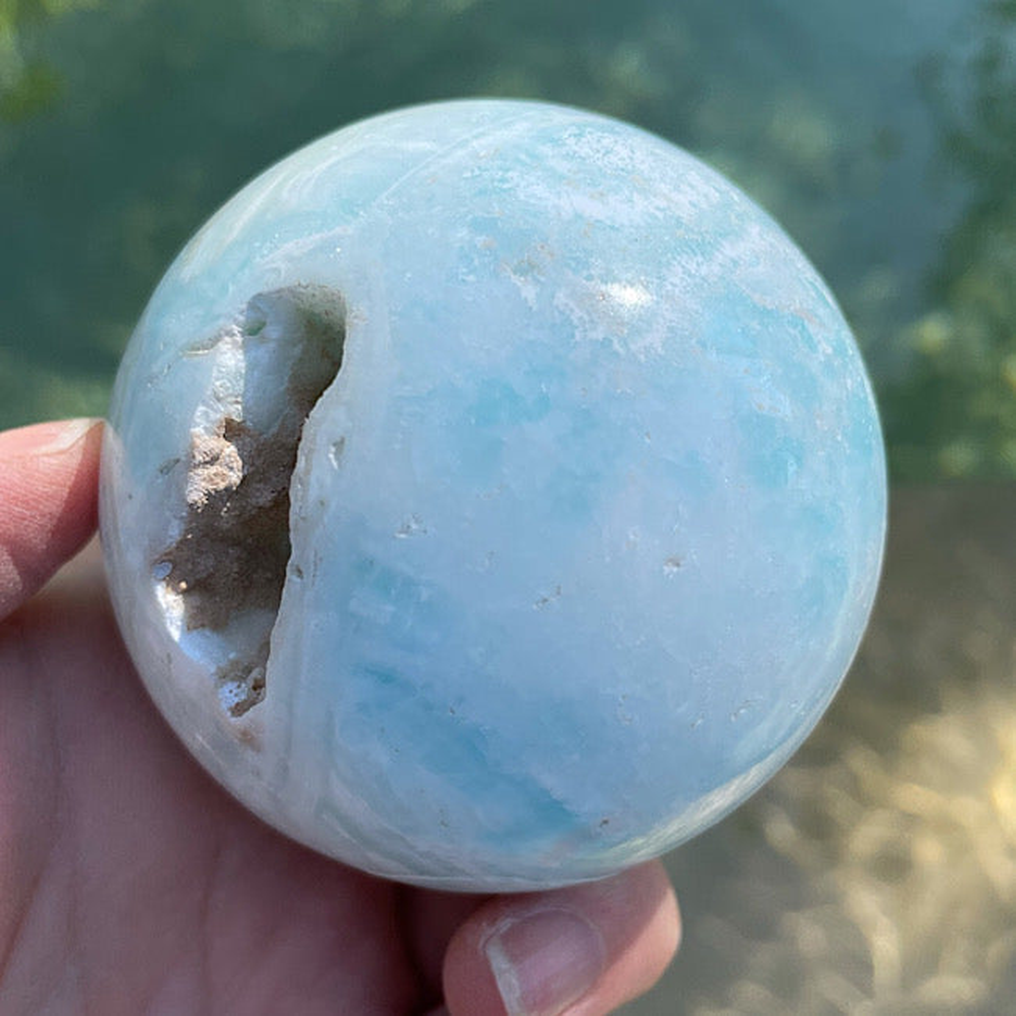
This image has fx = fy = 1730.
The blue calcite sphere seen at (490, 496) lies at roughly fourteen centimetres from the camera.
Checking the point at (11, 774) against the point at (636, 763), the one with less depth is the point at (636, 763).
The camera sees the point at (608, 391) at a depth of fourteen centimetres.
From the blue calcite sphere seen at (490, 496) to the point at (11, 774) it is eight centimetres.
